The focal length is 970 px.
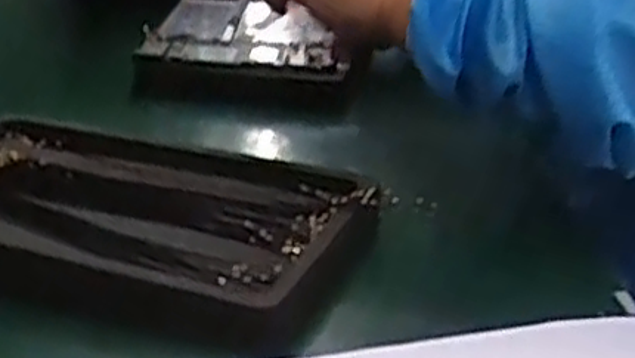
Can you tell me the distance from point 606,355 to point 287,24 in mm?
428

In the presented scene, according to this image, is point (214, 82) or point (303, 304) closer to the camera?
point (303, 304)

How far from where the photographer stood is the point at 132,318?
1.368 ft

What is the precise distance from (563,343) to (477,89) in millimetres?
163

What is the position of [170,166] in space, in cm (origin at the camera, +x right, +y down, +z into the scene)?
(-8.3, -0.7, 54.8)

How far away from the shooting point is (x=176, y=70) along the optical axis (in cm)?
70.7

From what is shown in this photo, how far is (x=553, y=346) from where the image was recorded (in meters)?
0.421

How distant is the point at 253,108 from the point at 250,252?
0.829 ft

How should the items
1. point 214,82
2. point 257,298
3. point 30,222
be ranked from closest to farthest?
point 257,298 → point 30,222 → point 214,82

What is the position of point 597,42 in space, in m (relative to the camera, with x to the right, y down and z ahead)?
(0.139, -0.068, 0.480)

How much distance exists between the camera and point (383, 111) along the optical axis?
2.159 ft

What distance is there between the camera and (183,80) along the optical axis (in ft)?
2.318

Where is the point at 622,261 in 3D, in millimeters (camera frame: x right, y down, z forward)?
(208, 56, 655)

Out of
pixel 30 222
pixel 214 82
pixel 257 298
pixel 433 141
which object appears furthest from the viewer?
pixel 214 82

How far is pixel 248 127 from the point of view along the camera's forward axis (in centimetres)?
69.3

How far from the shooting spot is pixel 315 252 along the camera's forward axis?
464mm

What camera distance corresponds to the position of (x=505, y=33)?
1.649 feet

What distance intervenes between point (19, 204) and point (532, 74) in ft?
0.883

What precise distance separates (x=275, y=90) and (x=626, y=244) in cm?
26.5

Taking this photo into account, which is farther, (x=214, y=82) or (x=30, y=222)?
(x=214, y=82)

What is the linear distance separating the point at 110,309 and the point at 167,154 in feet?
0.504

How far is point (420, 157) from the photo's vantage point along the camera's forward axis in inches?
25.15

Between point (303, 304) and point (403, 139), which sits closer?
point (303, 304)
